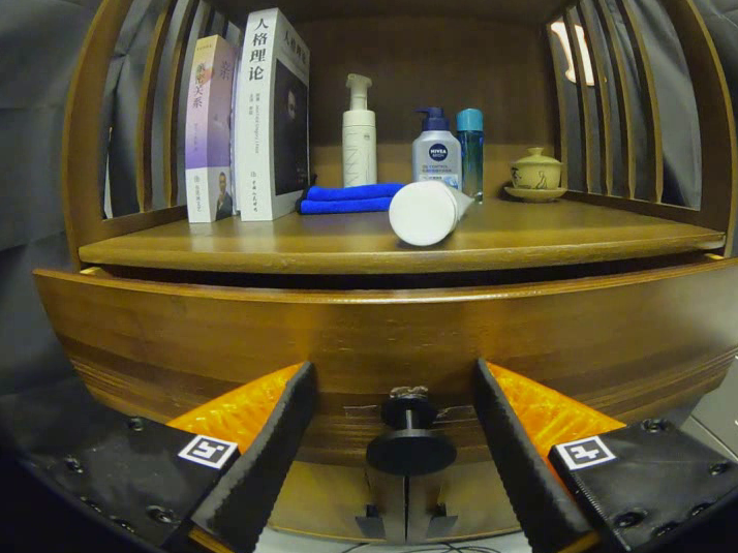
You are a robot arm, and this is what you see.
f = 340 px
(1) Please check if the white tube @ (429, 207)'s width goes beyond 0.82 inches. Yes or no?
Solution: Yes.
(2) Hey, which is nearer the camera, the white tube @ (429, 207) or the blue cloth @ (369, 191)?
Solution: white tube
